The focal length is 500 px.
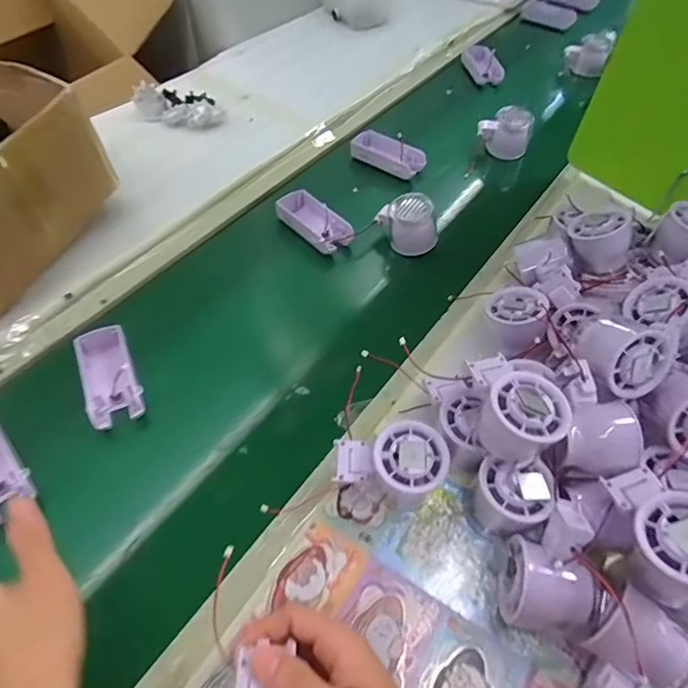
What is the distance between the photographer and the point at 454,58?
0.955 metres

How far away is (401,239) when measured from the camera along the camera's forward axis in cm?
61.6

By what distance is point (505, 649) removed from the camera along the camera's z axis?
0.360 meters

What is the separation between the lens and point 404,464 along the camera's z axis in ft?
1.260

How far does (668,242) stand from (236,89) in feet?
2.299

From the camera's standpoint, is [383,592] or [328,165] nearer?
[383,592]

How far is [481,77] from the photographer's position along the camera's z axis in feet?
2.999

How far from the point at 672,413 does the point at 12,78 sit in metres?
0.769

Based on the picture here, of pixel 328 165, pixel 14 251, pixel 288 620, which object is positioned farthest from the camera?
pixel 328 165

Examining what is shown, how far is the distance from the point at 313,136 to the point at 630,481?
0.630 meters

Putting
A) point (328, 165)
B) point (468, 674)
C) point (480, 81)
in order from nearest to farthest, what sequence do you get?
point (468, 674)
point (328, 165)
point (480, 81)

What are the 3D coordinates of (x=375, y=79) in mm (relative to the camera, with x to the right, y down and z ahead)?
(54, -450, 850)

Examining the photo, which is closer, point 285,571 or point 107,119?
point 285,571

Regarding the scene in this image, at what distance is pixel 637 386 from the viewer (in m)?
0.400

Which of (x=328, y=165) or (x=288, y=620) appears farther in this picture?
(x=328, y=165)

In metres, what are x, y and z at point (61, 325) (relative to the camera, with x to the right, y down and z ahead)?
(-0.304, -0.019, 0.536)

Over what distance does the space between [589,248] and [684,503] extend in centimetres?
27.0

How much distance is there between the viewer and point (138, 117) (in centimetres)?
76.0

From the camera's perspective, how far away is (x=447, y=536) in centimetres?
40.5

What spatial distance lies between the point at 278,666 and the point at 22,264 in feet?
1.610

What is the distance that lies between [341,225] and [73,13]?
2.600 ft

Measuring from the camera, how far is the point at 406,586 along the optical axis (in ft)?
1.252

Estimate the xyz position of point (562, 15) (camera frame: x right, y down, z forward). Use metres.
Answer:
(0.462, -0.693, 1.054)
